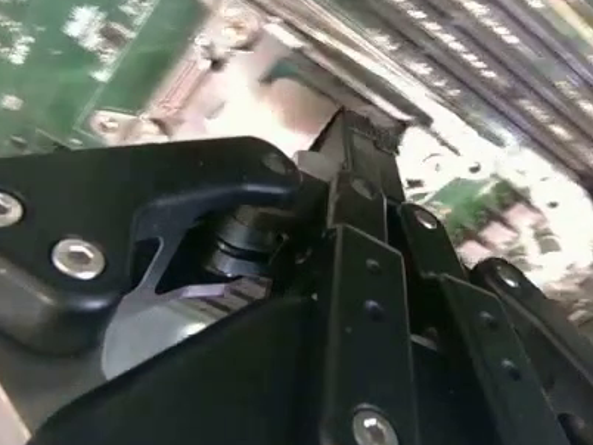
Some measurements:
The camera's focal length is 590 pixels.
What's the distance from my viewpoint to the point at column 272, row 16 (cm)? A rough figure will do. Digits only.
14
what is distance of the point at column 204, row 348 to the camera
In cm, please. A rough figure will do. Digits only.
8
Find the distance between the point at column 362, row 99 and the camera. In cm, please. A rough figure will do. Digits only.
16
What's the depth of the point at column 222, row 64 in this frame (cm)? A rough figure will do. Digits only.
15
